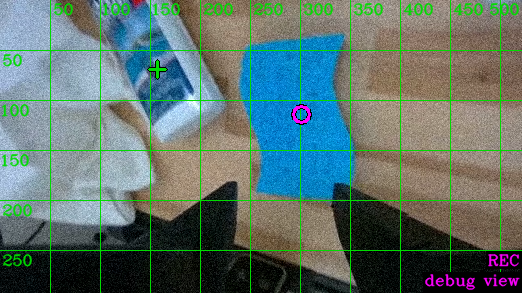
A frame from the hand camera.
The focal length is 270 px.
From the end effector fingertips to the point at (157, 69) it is 13 cm.
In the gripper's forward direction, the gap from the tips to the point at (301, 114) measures 7 cm.
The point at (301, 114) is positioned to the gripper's right.
